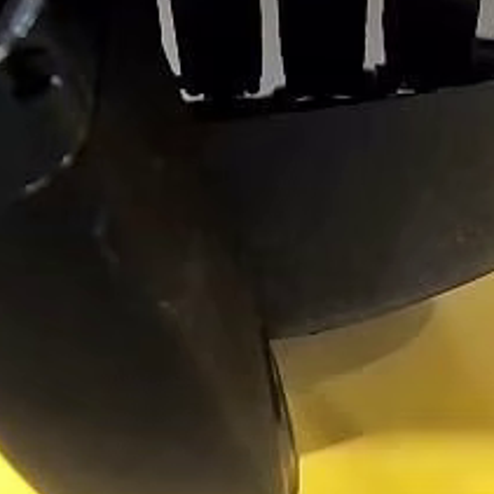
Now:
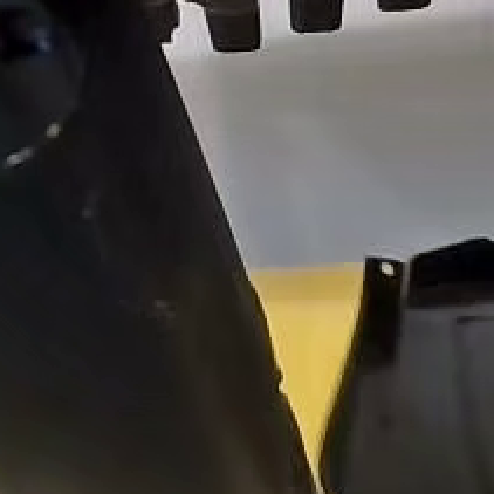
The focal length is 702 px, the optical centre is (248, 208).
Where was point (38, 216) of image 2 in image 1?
on the gripper
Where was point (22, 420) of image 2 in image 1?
on the gripper
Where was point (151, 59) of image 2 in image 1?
on the gripper
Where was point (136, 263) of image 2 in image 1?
on the gripper
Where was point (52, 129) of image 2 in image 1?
on the gripper
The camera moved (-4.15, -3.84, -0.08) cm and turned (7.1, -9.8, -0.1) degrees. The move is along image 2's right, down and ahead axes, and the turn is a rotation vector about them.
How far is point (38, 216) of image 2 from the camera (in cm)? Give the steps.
Same point in image 1: it moves with the camera, so can't triangulate
Depth by eye ≈ 5.6 cm
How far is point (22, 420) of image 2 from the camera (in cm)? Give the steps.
Same point in image 1: it moves with the camera, so can't triangulate
Depth by eye ≈ 6.9 cm
